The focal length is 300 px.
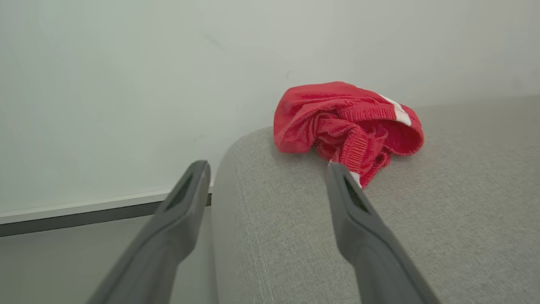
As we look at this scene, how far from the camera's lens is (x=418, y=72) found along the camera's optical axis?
2.462 ft

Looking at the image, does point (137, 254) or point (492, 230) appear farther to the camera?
point (492, 230)

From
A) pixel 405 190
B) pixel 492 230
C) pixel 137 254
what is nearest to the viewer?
pixel 137 254

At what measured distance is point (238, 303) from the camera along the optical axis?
0.274 m

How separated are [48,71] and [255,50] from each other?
40.6cm

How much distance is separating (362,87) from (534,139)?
0.424 m

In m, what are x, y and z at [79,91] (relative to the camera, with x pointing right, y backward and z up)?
(-0.387, -0.596, 0.122)

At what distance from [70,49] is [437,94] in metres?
0.868

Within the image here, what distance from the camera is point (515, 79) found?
2.714 ft

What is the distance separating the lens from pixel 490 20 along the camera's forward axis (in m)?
0.711

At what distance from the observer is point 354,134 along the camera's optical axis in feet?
0.952

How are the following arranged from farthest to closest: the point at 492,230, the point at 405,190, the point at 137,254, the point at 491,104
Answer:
the point at 491,104 > the point at 405,190 > the point at 492,230 > the point at 137,254

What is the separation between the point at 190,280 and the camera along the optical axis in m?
0.621

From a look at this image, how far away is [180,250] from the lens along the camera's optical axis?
85mm

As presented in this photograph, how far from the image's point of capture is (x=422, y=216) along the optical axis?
0.269 metres

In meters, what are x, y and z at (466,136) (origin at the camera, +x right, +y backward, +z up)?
(0.251, -0.373, 0.020)

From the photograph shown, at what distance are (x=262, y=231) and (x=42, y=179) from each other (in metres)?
0.633

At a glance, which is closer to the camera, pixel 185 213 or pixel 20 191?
pixel 185 213

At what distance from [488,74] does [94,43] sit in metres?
0.963

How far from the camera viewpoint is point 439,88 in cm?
79.1

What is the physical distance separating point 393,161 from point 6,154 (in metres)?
0.762

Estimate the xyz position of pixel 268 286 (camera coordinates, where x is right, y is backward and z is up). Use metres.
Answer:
(-0.002, -0.255, -0.116)

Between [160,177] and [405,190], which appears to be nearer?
[405,190]
